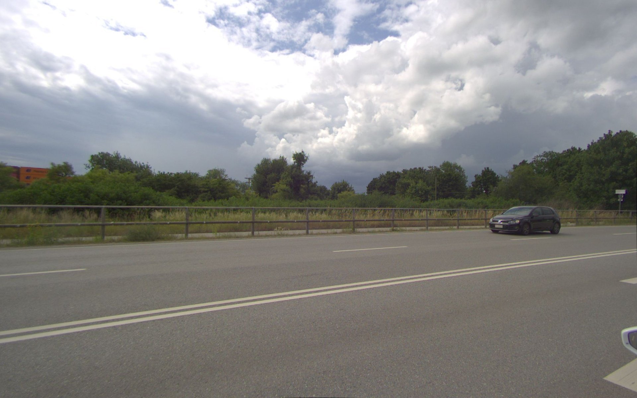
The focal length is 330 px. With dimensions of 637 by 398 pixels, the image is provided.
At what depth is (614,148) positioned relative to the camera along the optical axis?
38.9m

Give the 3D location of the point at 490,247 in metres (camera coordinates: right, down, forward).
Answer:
(5.52, 1.44, 10.64)

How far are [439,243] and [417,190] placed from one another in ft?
179

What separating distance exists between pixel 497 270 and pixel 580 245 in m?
7.21

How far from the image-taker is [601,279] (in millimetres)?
6432

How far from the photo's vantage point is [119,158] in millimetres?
43477

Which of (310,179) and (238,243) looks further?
(310,179)

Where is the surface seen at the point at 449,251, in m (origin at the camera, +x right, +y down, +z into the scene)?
(3.81, 1.42, 9.72)

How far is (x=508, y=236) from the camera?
14173 mm

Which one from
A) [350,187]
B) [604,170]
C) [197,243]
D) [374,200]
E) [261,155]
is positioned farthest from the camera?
[350,187]

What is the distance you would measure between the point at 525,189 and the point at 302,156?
2730 centimetres

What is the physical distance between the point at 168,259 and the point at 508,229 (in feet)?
56.1

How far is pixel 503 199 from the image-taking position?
111 ft

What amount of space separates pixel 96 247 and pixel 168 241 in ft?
6.38

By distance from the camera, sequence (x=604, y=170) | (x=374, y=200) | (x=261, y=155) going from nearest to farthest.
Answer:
(x=374, y=200) < (x=604, y=170) < (x=261, y=155)

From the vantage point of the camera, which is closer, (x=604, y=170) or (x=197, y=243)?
(x=197, y=243)

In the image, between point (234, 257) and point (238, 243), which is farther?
point (238, 243)

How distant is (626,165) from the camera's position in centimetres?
3707

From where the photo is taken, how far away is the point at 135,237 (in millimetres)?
11150

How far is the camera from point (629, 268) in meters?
7.60

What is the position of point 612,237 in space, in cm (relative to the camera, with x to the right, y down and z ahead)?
(1288, 154, 1442)

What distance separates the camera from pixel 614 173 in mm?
36965

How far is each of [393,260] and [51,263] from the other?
7608 mm
